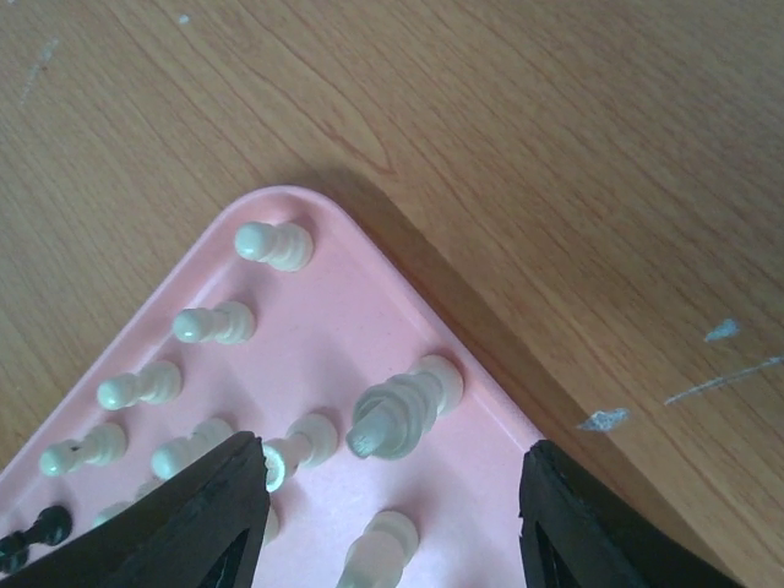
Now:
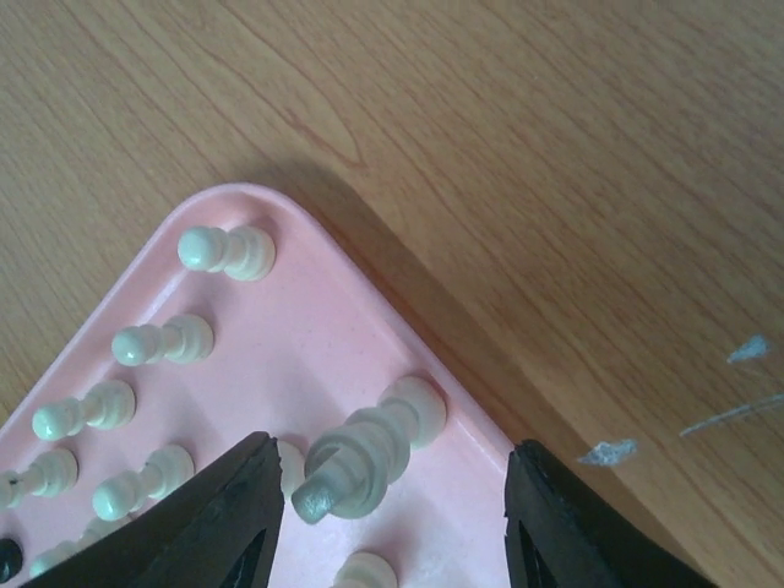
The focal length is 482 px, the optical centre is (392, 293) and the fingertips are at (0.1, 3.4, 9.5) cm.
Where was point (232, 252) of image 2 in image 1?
[279, 245]
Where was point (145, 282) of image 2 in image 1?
[195, 272]
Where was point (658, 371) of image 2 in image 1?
[646, 349]
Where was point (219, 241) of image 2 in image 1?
[269, 235]
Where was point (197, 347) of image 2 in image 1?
[242, 329]
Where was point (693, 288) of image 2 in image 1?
[676, 278]
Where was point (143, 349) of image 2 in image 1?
[201, 328]
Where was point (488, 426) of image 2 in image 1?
[502, 398]
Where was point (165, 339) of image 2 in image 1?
[216, 321]
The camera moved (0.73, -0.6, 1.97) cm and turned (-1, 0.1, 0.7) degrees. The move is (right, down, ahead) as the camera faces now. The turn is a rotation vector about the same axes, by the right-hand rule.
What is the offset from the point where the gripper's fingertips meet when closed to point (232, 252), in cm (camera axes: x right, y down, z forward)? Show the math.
In image 1: (279, 245)
Lens distortion: small
Corrected for the turn = (279, 245) rotated by (1, -0.1, -0.7) degrees = (277, 238)
Shift in x = 277 − 232 = 45 px
Pixels from centre = 277 − 392 = -115 px
Depth = (focal length × move right − pixels from centre × move ahead) ÷ shift = (482 × 0.73 − (-115) × 1.97) ÷ 45 = (351.86 − (-226.55)) ÷ 45 = 578.41 ÷ 45 = 12.9 cm
Right of the camera = (x − centre x) × depth ÷ focal length = (232 − 392) × 12.9 ÷ 482 = -4.3 cm
Down from the camera = (y − centre y) × depth ÷ focal length = (252 − 293) × 12.9 ÷ 482 = -1.1 cm
From the fingertips = (right, down, depth) − fingertips = (-4.3, -1.1, 12.9) − (0.1, 3.4, 9.5) = (-4.4, -4.5, 3.4) cm
Is that point where the fingertips would close? no
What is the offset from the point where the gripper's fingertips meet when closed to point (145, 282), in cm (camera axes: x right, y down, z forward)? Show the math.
In image 1: (195, 272)
Lens distortion: small
Corrected for the turn = (195, 272) rotated by (1, -0.1, -0.7) degrees = (194, 266)
Shift in x = 194 − 145 = 49 px
Pixels from centre = 194 − 392 = -198 px
Depth = (focal length × move right − pixels from centre × move ahead) ÷ shift = (482 × 0.73 − (-198) × 1.97) ÷ 49 = (351.86 − (-390.06)) ÷ 49 = 741.92 ÷ 49 = 15.1 cm
Right of the camera = (x − centre x) × depth ÷ focal length = (145 − 392) × 15.1 ÷ 482 = -7.7 cm
Down from the camera = (y − centre y) × depth ÷ focal length = (282 − 293) × 15.1 ÷ 482 = -0.3 cm
From the fingertips = (right, down, depth) − fingertips = (-7.7, -0.3, 15.1) − (0.1, 3.4, 9.5) = (-7.8, -3.7, 5.6) cm
Is that point where the fingertips would close? no
